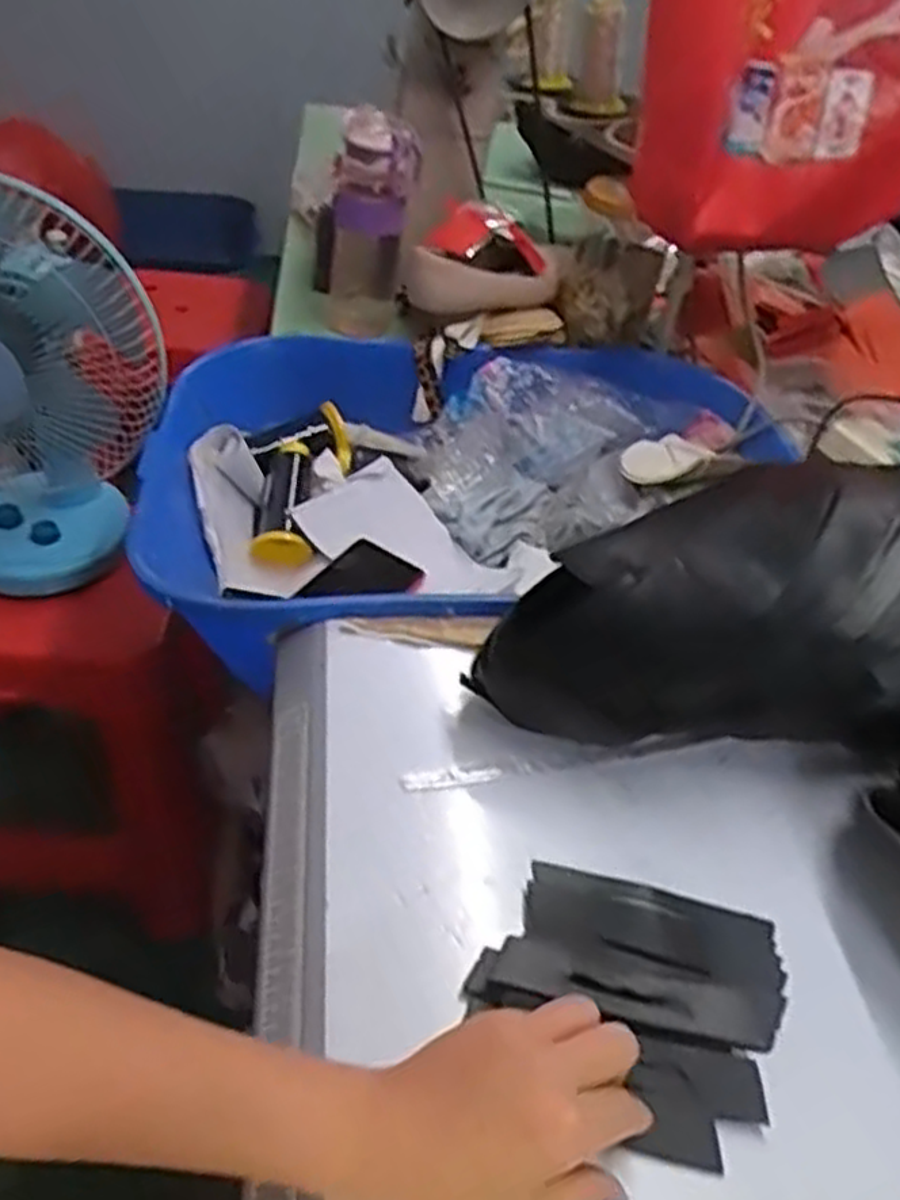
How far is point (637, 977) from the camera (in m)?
0.47
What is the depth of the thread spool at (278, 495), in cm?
99.2
